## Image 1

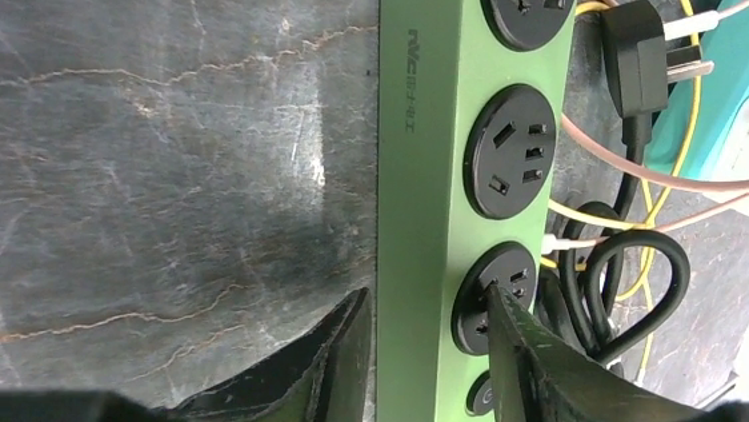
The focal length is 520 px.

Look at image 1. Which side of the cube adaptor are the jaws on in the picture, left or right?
left
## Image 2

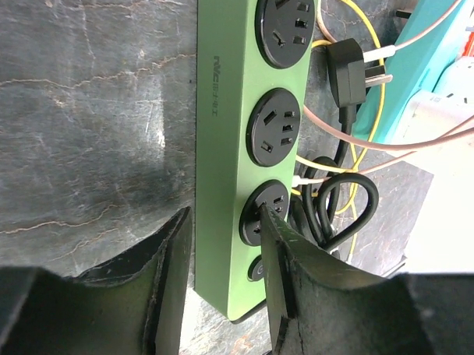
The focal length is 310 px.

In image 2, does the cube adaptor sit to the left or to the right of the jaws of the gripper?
right
